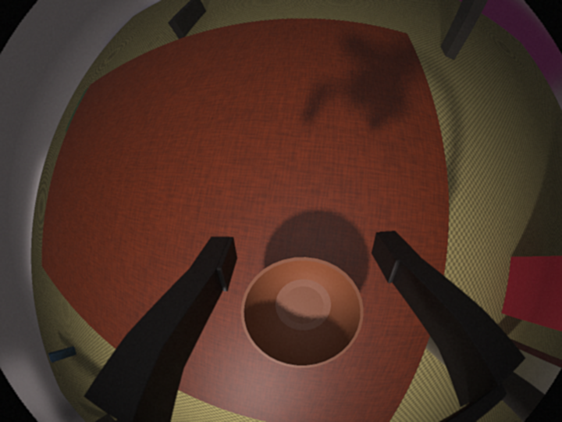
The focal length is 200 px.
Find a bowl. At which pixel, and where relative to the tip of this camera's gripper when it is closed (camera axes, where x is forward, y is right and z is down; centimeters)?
(302,312), offset (11.0, 1.2, 9.7)

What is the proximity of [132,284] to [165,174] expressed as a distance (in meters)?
0.19

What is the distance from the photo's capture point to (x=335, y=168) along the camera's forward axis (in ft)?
0.76

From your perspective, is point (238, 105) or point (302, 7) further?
point (302, 7)

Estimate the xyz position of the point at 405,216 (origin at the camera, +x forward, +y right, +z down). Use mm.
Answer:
(209, 150, 7)

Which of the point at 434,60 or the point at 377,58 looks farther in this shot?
the point at 434,60

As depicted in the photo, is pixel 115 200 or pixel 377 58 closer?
pixel 377 58

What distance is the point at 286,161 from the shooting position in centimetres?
24.2

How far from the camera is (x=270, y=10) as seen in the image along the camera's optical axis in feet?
3.85

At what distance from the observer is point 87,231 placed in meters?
0.29

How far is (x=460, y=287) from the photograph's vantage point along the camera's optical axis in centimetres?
66.7

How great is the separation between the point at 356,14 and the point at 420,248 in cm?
199.4

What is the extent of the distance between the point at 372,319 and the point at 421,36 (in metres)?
2.07

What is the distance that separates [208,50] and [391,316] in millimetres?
565

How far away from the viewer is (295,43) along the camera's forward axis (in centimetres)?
27.9

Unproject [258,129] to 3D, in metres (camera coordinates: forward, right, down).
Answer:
(0.255, -0.030, -0.111)

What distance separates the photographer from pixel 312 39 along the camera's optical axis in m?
0.28

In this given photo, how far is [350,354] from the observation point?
19.2cm
